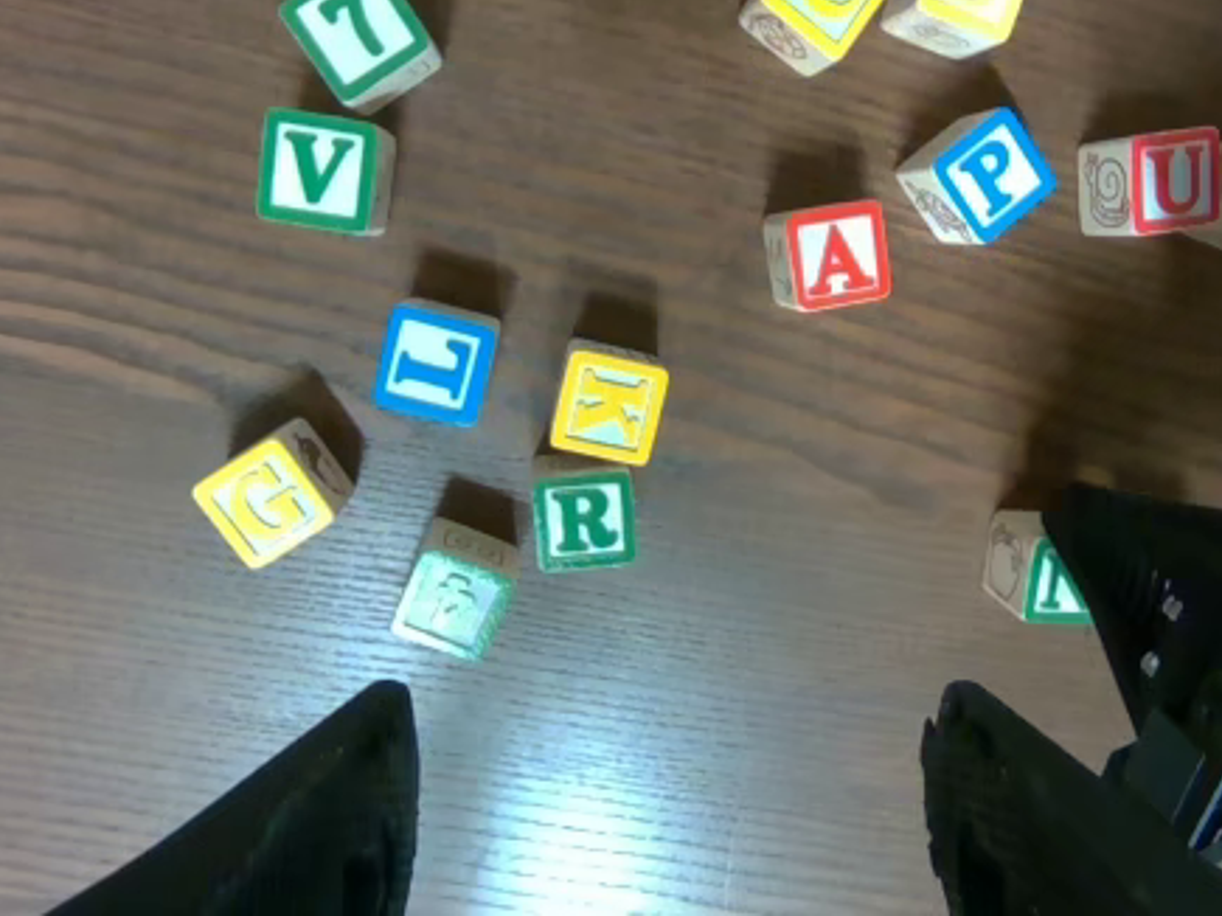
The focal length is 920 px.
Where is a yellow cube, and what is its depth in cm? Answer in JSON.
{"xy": [605, 403], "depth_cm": 27.1}
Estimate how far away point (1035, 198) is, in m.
0.276
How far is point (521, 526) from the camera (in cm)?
30.6
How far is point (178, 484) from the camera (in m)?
0.289
